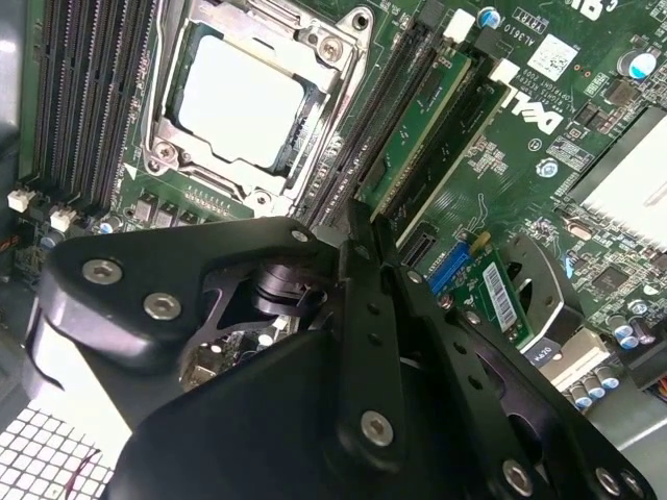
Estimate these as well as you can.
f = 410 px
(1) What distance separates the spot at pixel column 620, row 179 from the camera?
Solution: The camera is 0.152 m from the spot at pixel column 620, row 179.
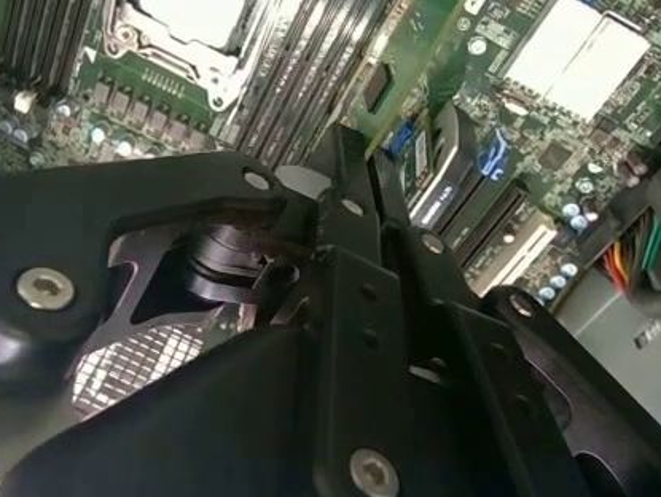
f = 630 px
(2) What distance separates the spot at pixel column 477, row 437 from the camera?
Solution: The camera is 0.086 m from the spot at pixel column 477, row 437.
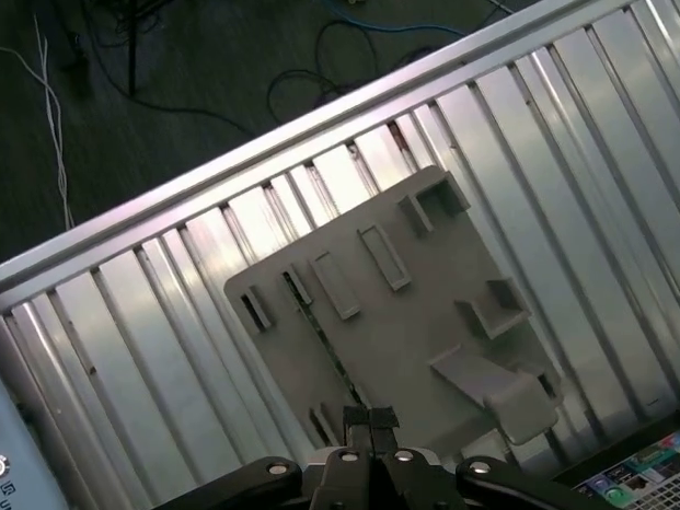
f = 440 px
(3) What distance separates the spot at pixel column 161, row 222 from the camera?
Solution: The camera is 0.361 m from the spot at pixel column 161, row 222.
